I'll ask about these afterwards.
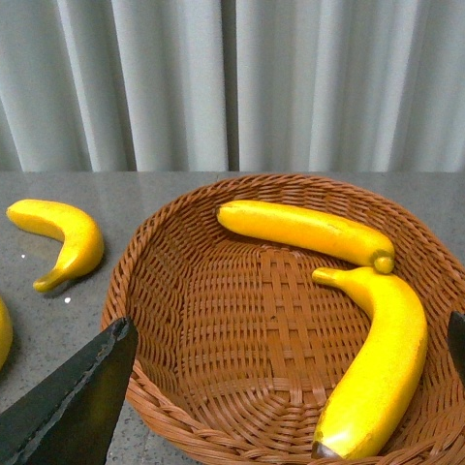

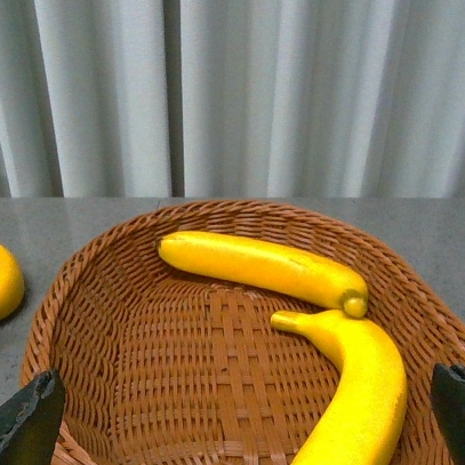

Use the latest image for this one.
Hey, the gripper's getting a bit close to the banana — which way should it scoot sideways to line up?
right

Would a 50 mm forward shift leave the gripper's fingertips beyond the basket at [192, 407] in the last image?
No

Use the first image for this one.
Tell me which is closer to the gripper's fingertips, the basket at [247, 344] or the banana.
basket

